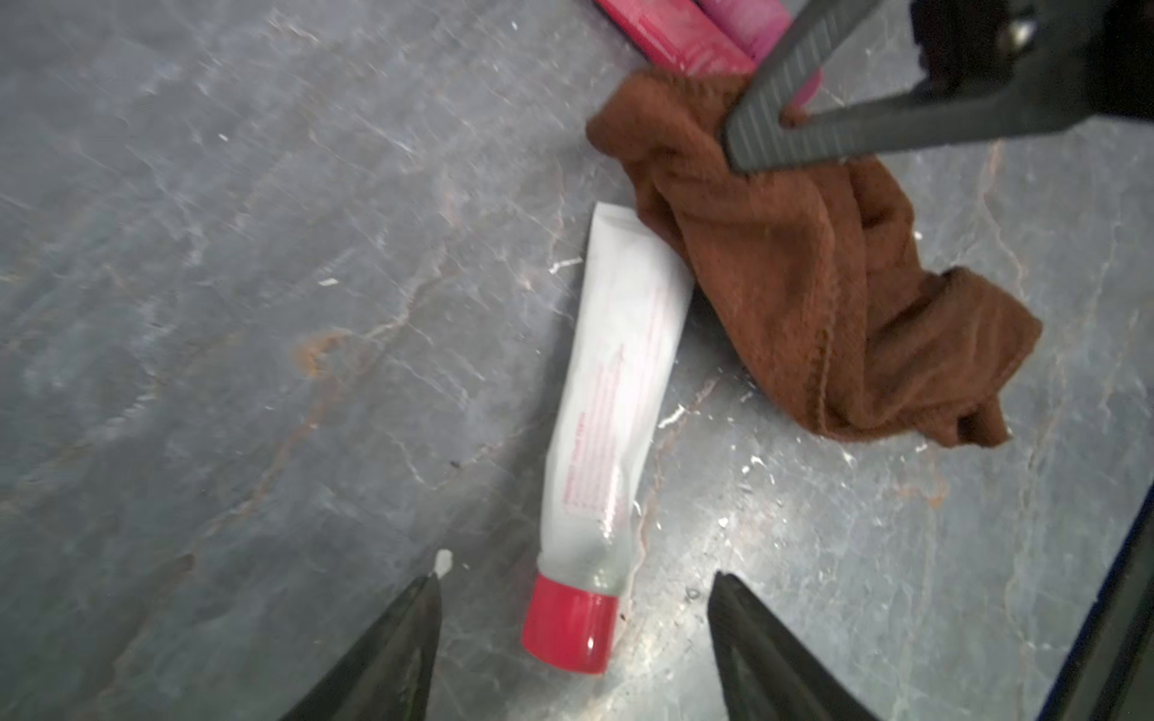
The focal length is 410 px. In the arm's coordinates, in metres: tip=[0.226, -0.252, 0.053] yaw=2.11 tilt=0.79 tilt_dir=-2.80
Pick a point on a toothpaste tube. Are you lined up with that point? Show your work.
Toothpaste tube: pixel (618, 388)
Going straight down, the gripper lands at: (559, 575)
Error right in the image ≈ 0.020 m
Error up in the image ≈ 0.052 m
Image right, in the arm's axes = (cos(yaw), sin(yaw)) = (cos(2.11), sin(2.11)) = (-0.513, 0.858)
Image up, in the arm's axes = (-sin(yaw), cos(yaw)) = (-0.858, -0.513)
Move = error right × image right + error up × image up = 0.020 × (-0.513, 0.858) + 0.052 × (-0.858, -0.513) = (-0.055, -0.010) m
Target = tip + move = (0.226, -0.252) + (-0.055, -0.010) = (0.171, -0.262) m
Distance to move = √((-0.055)² + (-0.010)²) = 0.056 m
Lined up (within 0.02 m)? 0.056 ≥ 0.02, so no
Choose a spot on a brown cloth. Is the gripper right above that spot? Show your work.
Brown cloth: pixel (811, 300)
Going straight down, the gripper lands at: (559, 575)
Error right in the image ≈ 0.078 m
Error up in the image ≈ 0.076 m
Image right, in the arm's axes = (cos(yaw), sin(yaw)) = (cos(2.11), sin(2.11)) = (-0.513, 0.858)
Image up, in the arm's axes = (-sin(yaw), cos(yaw)) = (-0.858, -0.513)
Move = error right × image right + error up × image up = 0.078 × (-0.513, 0.858) + 0.076 × (-0.858, -0.513) = (-0.105, 0.028) m
Target = tip + move = (0.226, -0.252) + (-0.105, 0.028) = (0.121, -0.224) m
Distance to move = √((-0.105)² + 0.028²) = 0.109 m
Lined up (within 0.02 m)? 0.109 ≥ 0.02, so no
